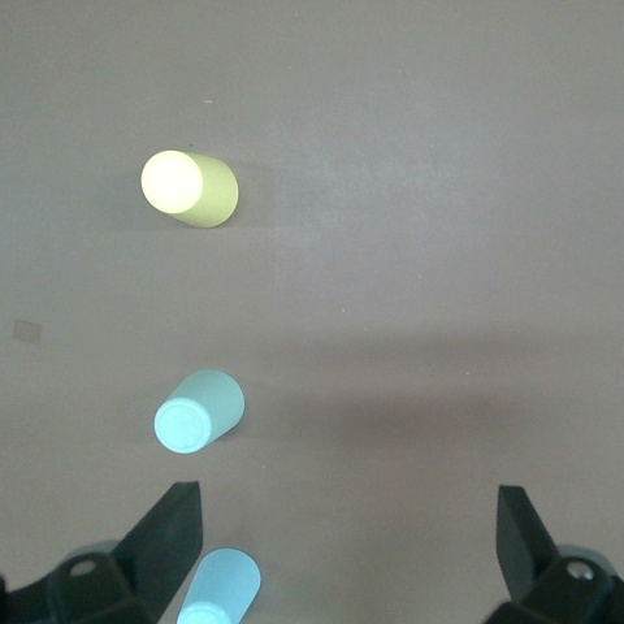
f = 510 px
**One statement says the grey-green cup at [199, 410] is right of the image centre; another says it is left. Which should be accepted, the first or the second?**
the second

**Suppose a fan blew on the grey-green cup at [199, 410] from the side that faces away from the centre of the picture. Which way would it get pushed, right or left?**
right

